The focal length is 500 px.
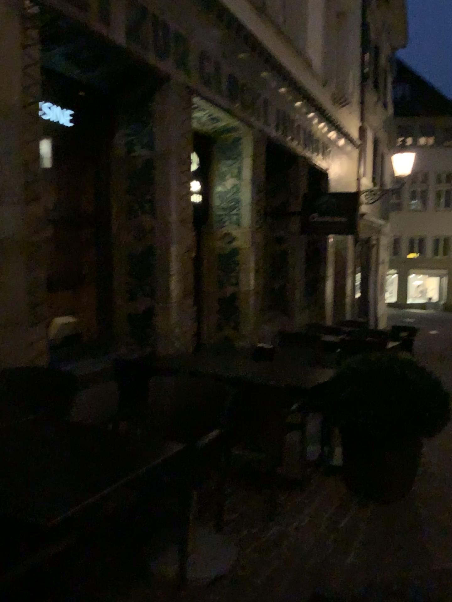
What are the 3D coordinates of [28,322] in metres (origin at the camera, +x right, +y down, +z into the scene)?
(-1.16, 0.16, 2.96)

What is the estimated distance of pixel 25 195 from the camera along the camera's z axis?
113 inches

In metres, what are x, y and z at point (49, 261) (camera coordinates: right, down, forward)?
(-1.56, -0.30, 4.46)

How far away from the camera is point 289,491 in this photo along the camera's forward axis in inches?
126

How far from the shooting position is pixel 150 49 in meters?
3.97

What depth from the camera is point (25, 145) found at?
9.25 feet

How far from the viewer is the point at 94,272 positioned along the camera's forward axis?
4.51m

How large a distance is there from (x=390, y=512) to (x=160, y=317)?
228 centimetres

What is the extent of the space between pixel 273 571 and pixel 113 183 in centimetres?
320

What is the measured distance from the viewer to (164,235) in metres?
4.20

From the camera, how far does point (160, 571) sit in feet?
7.14

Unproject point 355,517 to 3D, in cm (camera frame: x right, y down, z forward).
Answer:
(76, 129, 291)

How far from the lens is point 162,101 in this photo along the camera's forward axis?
415 centimetres

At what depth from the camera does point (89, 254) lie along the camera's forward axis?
4516 mm

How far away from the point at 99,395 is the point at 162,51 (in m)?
2.84
